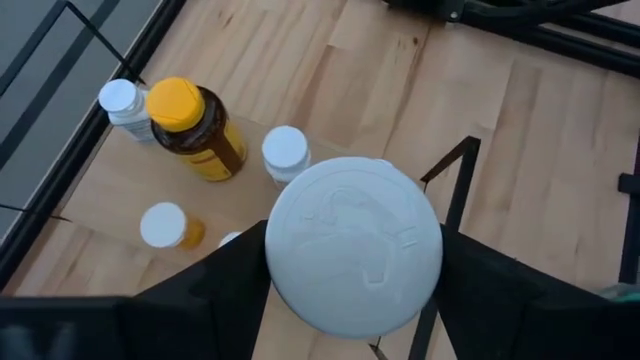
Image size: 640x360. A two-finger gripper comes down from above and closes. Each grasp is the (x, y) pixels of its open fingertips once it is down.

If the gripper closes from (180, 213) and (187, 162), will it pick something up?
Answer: No

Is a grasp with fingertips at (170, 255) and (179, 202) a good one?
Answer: Yes

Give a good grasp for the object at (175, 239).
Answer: [[163, 259], [187, 199]]

